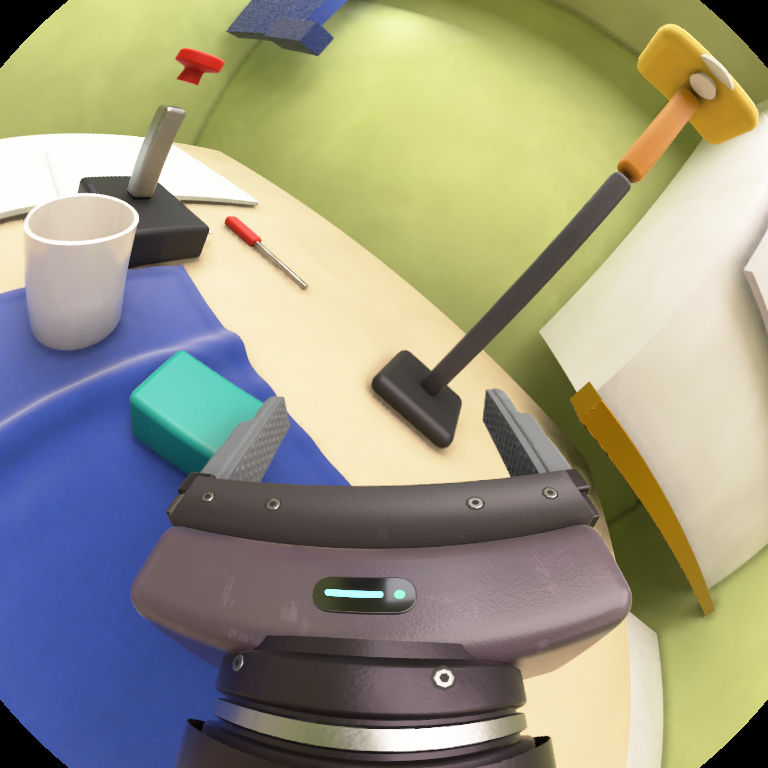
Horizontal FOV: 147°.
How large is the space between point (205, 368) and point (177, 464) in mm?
67

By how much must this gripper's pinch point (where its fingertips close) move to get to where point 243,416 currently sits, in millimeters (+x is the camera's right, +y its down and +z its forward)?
(-89, 7, 11)

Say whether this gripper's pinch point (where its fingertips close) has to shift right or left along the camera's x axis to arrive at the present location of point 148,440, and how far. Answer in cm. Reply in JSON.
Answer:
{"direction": "left", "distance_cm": 15.0}

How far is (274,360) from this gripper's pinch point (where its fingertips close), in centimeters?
18.4

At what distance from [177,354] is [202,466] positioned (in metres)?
0.08

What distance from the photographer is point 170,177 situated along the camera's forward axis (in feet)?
1.34

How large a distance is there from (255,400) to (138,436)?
0.288 feet

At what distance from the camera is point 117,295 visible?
16.3 centimetres

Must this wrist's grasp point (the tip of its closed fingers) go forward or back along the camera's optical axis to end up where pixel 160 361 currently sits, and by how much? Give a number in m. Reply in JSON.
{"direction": "forward", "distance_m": 0.028}

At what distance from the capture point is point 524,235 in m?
1.02

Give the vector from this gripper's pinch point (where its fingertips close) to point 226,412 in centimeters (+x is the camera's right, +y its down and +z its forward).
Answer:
(-9.8, 0.4, 0.5)

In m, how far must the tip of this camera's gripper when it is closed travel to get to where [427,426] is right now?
0.20

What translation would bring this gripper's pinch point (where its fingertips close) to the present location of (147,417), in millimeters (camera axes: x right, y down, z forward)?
(-136, 6, -29)

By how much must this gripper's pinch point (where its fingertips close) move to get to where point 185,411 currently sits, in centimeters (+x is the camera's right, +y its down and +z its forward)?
(-11.7, 0.2, -1.5)

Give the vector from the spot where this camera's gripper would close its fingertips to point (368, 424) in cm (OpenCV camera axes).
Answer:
(-1.7, 3.0, 16.2)

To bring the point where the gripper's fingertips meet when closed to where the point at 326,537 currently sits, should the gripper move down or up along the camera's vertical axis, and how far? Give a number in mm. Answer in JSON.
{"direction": "down", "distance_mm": 20}

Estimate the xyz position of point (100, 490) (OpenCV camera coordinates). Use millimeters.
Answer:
(-172, 64, 115)

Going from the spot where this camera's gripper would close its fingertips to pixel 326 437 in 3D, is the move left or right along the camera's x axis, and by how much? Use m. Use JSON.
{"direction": "left", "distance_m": 0.054}

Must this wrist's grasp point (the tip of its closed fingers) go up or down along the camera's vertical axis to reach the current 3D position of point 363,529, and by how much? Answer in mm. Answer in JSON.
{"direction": "down", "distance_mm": 19}

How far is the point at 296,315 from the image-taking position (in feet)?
1.26
